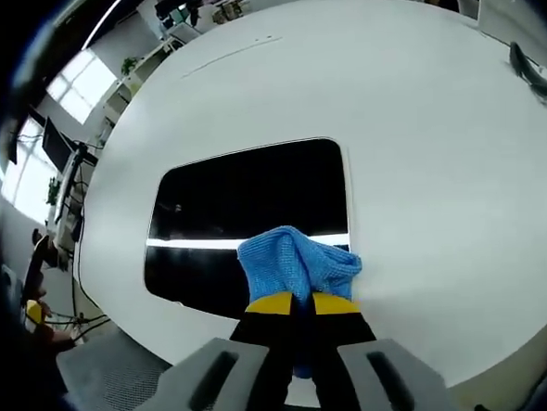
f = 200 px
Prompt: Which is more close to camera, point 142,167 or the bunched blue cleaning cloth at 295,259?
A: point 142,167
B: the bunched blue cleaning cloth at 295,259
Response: B

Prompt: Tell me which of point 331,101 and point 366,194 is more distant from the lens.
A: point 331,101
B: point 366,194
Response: A

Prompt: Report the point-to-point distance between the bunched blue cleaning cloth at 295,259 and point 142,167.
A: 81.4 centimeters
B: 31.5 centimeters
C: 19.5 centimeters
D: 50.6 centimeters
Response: B

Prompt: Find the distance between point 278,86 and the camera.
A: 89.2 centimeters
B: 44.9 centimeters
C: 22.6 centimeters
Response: C

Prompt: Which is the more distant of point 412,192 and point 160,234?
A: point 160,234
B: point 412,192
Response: A

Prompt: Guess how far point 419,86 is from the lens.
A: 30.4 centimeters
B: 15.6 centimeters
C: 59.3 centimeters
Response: B

